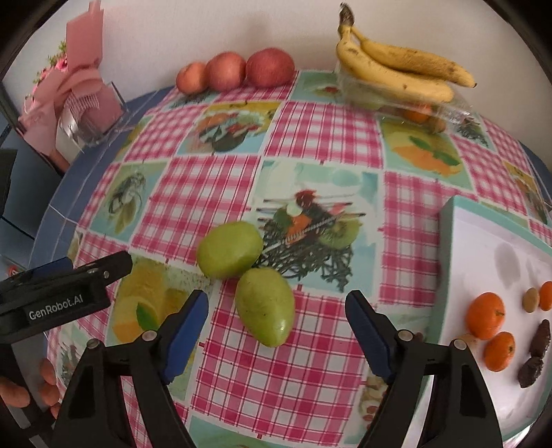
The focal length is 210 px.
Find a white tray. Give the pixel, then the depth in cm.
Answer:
(449, 214), 13.0 cm

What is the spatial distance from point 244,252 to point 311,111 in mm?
206

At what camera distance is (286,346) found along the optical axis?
0.139 m

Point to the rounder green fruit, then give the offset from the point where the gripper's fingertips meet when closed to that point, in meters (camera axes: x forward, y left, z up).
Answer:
(229, 250), offset (0.011, 0.031, 0.027)

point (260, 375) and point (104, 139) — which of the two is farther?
point (104, 139)

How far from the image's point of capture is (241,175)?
0.675ft

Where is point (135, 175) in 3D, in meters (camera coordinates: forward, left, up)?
(0.243, 0.197, 0.087)

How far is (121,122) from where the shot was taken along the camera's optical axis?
351 millimetres

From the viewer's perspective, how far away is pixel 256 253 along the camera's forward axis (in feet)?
0.486

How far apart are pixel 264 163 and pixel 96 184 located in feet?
1.017

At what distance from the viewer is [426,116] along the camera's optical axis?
0.616 feet

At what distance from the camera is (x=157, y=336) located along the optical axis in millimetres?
68

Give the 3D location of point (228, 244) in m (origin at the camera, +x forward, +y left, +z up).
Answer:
(0.141, 0.032, -0.005)

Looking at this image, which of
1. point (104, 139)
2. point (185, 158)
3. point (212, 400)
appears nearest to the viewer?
point (212, 400)

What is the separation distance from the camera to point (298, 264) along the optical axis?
0.163 meters

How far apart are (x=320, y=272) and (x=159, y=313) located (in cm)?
14.6

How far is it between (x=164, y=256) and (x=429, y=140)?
330 millimetres

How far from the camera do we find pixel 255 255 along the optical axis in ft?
0.488
